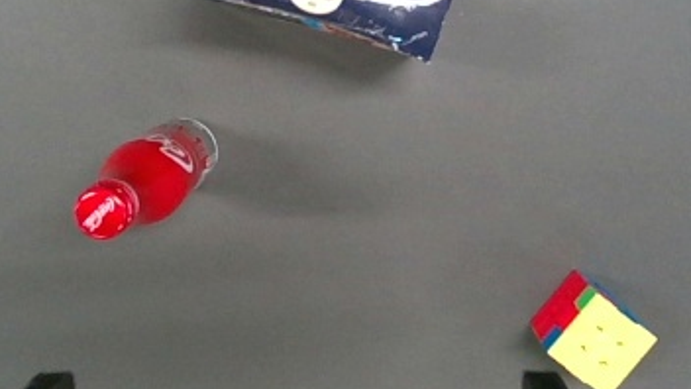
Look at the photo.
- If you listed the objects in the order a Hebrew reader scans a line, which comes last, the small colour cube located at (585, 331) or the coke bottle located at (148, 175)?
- The coke bottle
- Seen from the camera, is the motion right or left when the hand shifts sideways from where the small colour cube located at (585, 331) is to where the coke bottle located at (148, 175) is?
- Left
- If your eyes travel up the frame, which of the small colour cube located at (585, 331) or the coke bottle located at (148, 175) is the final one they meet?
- The coke bottle
